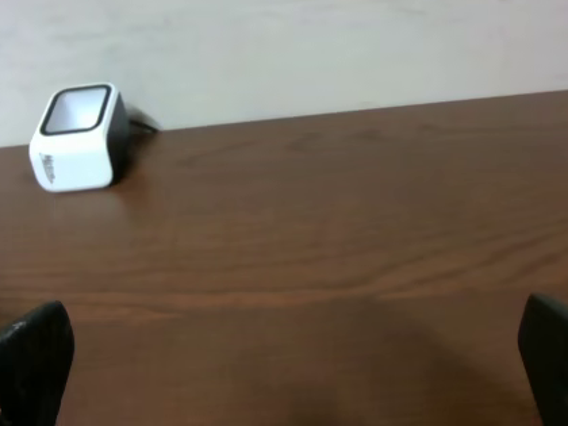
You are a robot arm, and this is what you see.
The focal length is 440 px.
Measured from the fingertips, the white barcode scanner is 0.430m away.
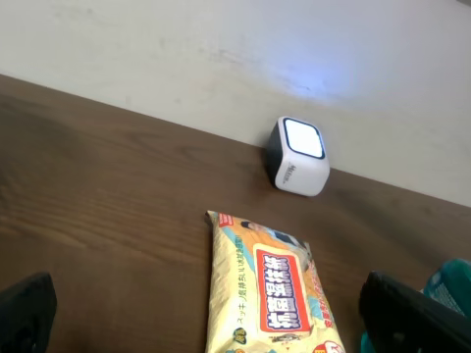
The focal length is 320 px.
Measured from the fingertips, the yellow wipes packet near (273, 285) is 0.209m away.
